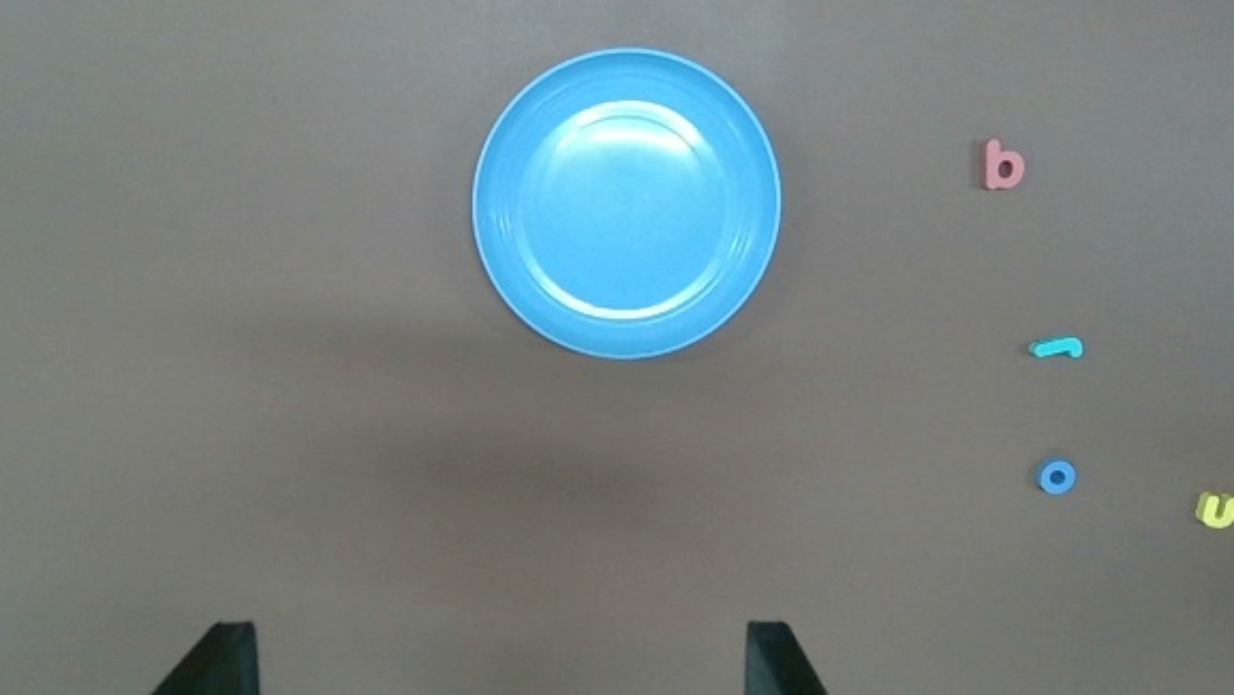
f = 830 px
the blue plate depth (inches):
21.5
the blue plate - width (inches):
7.8
